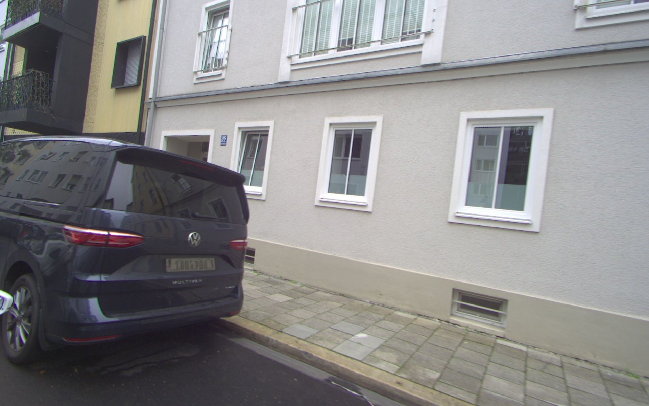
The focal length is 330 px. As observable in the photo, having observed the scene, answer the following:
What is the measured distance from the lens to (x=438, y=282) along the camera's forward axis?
5016 mm

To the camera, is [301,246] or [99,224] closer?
[99,224]

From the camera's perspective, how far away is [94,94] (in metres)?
11.0

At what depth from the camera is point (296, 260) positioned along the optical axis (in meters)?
6.36

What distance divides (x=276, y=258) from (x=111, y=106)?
26.1 ft

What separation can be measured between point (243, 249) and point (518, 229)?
3630 millimetres

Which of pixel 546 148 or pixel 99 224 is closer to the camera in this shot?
pixel 99 224

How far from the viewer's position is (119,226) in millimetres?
2537

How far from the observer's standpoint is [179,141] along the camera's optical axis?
30.3ft

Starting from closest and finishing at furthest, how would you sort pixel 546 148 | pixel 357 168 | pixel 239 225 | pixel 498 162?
pixel 239 225
pixel 546 148
pixel 498 162
pixel 357 168

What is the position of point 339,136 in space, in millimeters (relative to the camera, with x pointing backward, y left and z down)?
(-6533, -260, -1421)

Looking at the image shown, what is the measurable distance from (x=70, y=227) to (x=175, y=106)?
6996mm

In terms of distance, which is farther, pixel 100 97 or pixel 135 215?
pixel 100 97

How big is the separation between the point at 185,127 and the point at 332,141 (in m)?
4.41

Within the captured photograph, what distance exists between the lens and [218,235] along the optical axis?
3.26m

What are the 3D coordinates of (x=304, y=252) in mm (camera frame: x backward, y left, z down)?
(-6288, 415, 729)

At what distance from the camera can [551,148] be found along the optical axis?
14.4ft

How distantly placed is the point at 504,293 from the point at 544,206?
4.07ft

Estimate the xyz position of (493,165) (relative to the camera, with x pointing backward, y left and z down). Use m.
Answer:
(-5.39, -2.71, -0.72)

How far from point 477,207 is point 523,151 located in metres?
4.40

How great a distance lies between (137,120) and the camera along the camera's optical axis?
9575mm

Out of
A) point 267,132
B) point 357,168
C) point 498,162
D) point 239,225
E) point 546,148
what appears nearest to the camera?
point 239,225

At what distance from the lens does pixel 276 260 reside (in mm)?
6627
